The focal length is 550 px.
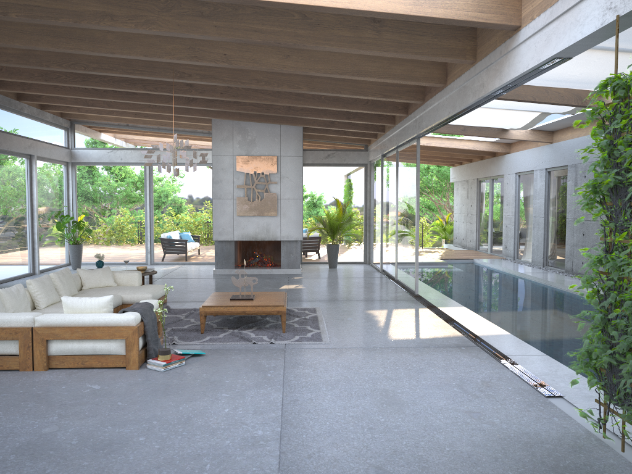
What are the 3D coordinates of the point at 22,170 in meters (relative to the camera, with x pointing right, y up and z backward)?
(-6.38, 1.44, -11.91)

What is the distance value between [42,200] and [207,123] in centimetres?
430

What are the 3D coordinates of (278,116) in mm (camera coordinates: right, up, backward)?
(-799, 2581, -11708)

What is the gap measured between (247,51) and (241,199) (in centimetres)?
561

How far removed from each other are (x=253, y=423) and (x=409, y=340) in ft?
9.48

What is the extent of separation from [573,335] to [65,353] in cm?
586

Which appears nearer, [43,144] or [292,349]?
[292,349]

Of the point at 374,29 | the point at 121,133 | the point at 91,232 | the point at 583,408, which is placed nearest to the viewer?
the point at 583,408

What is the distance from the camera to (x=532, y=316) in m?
8.02

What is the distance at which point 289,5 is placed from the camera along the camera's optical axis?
4.74 meters

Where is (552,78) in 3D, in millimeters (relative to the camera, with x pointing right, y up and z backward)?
(3419, 2296, -7906)

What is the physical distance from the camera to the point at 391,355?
18.7ft

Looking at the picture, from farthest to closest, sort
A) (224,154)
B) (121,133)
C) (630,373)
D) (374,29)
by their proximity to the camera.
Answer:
1. (121,133)
2. (224,154)
3. (374,29)
4. (630,373)

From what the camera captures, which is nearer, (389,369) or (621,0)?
(621,0)

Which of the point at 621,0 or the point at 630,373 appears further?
the point at 621,0

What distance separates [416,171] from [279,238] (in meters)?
4.08

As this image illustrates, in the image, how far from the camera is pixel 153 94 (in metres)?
10.4

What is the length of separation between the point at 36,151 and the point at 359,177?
307 inches

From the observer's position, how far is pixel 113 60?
807 centimetres

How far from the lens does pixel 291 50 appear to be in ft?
23.1

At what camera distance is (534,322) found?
7.65 m

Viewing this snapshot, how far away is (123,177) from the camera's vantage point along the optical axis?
14.4 metres

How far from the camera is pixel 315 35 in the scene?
5873mm
